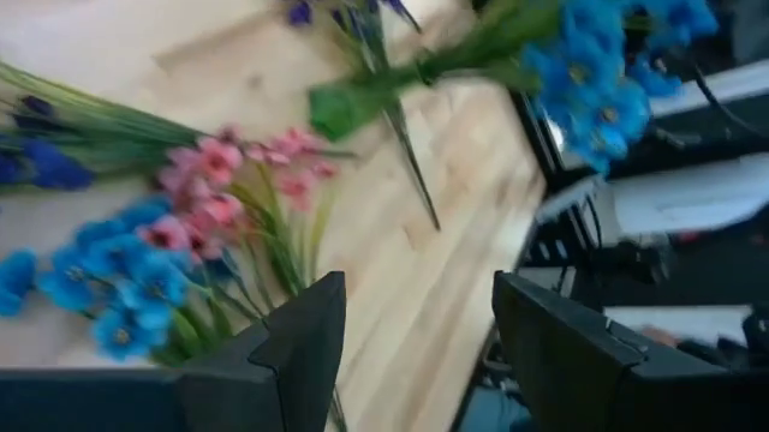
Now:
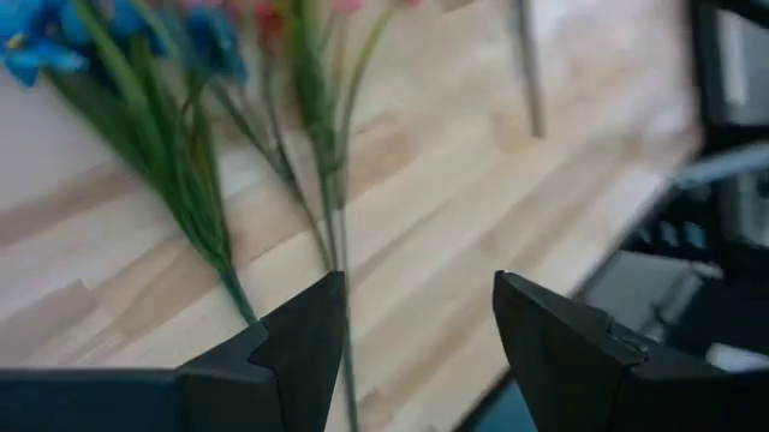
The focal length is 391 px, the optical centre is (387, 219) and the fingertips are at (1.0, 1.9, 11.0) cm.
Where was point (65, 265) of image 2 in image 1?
out of view
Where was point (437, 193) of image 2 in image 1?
[382, 299]
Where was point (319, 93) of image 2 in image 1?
[293, 268]
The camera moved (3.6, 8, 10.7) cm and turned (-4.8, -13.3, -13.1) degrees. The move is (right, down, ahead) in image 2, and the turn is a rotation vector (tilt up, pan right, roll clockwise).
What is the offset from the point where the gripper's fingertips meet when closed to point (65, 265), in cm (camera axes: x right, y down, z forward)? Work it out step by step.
Match in image 1: out of view, so can't triangulate
Depth by eye ≈ 18.7 cm
Right of the camera ≈ -15.7 cm
Down from the camera ≈ 2.2 cm
Offset = (right, down, depth) − fingertips = (-15.7, 2.2, 18.7) − (1.0, 1.9, 11.0) = (-16.7, 0.3, 7.7) cm
Between the fingers? no
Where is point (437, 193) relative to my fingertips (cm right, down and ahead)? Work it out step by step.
Match in image 1: (382, 299)
Lens distortion: small
With the camera's turn undone = (382, 299) rotated by (4.8, 13.3, 13.1) degrees = (458, 274)
Shift in y = 274 − 193 = 81 px
Pixels from centre = 274 − 219 = 55 px
Depth = (focal length × move down − pixels from centre × move ahead) / shift = (391 × 8 − 55 × 10.7) / 81 = (3128 − 588.5) / 81 = 2539.5 / 81 = 31.4 cm
Right of the camera = (x − centre x) × depth / focal length = (437 − 387) × 31.4 / 391 = 4.0 cm
Down from the camera = (y − centre y) × depth / focal length = (193 − 219) × 31.4 / 391 = -2.1 cm
Offset = (right, down, depth) − fingertips = (4.0, -2.1, 31.4) − (1.0, 1.9, 11.0) = (3.0, -4.0, 20.4) cm
Between the fingers? no
